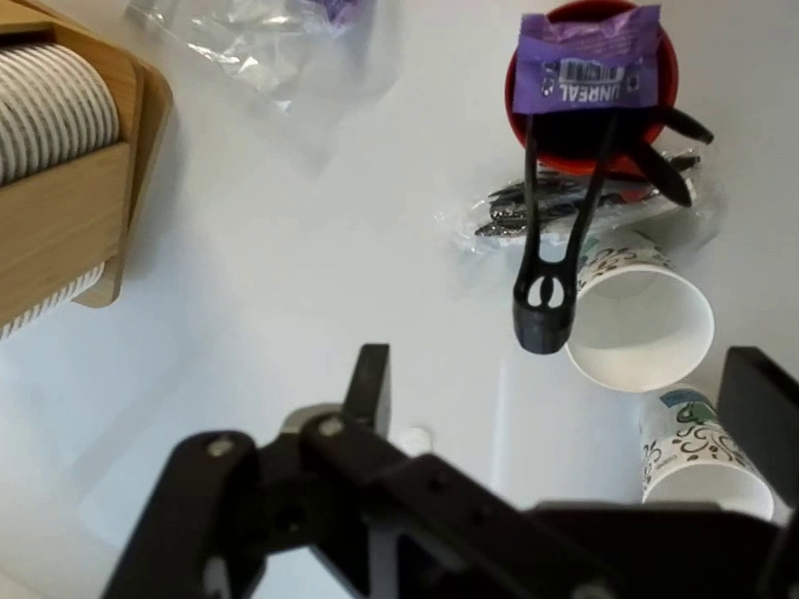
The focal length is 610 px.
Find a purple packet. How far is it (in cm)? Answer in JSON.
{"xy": [587, 61], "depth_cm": 30.4}
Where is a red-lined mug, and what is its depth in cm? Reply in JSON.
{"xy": [572, 122], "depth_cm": 33.8}
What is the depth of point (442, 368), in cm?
54.3
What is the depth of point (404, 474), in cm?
9.4
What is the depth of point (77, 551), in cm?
75.3
